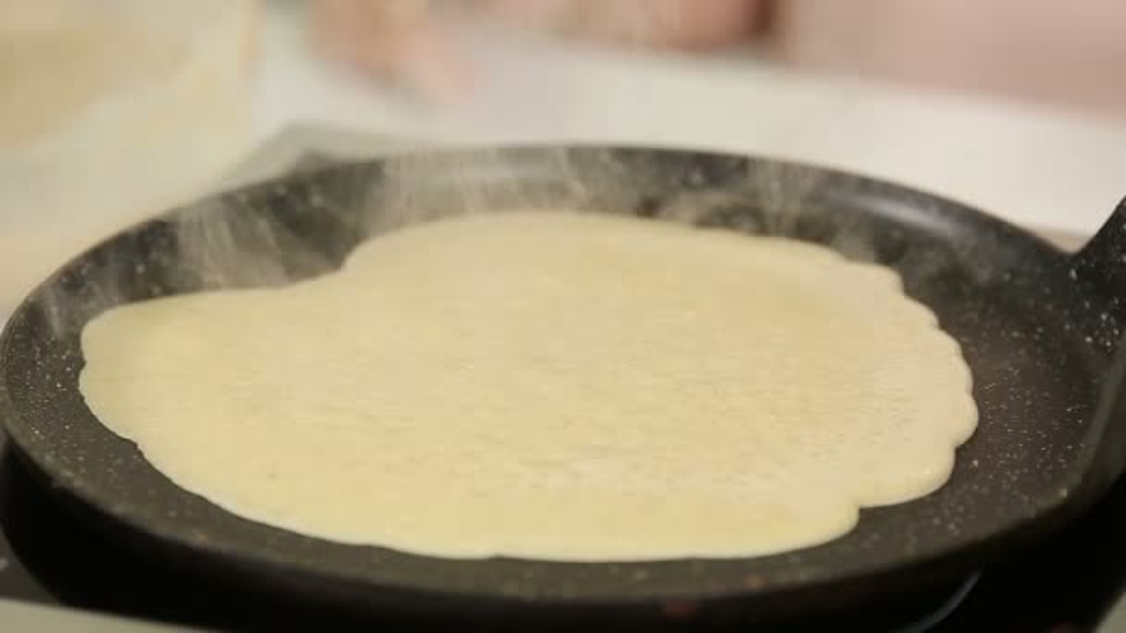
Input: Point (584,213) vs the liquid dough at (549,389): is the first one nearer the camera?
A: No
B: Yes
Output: A: No
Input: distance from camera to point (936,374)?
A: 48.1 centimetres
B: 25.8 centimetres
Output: A: 48.1 centimetres
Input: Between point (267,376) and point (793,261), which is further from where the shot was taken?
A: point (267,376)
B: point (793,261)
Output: B: point (793,261)
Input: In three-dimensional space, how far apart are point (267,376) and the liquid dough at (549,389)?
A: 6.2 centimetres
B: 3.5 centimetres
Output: A: 6.2 centimetres
